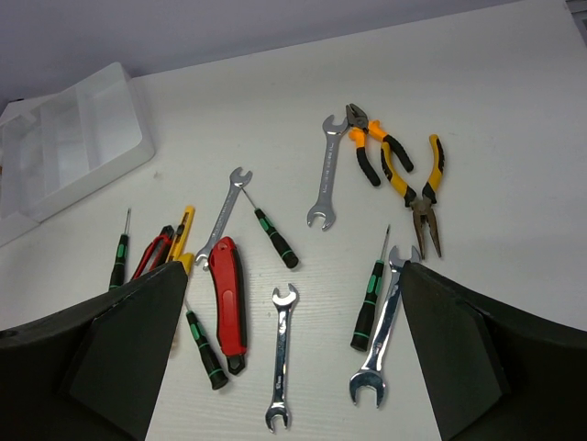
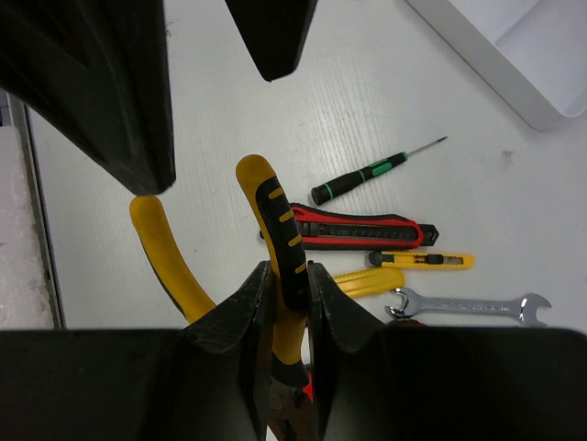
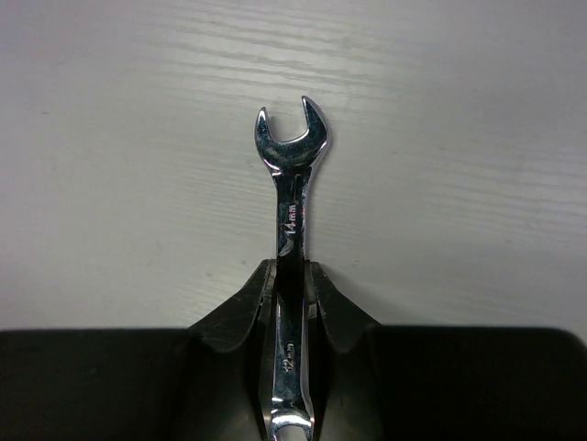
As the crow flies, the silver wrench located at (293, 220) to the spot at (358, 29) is 3.1 inches.
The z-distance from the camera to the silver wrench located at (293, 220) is 5.7 inches.
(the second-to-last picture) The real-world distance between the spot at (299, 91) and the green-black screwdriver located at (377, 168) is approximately 4.2 inches.
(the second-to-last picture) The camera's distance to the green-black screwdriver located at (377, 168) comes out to 13.0 inches.
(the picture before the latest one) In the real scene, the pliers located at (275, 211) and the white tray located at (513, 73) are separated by 12.7 inches, point to point.
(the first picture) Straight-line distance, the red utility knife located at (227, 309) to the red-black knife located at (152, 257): 5.7 inches.
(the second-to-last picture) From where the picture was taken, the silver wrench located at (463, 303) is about 13.1 inches away.
